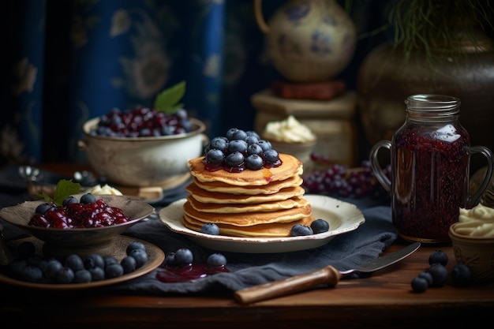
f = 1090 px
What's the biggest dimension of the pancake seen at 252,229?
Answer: 13.0 cm
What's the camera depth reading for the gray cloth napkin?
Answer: 111.9 cm
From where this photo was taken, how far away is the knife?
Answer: 105.4 cm
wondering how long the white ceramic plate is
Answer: 20.5 cm
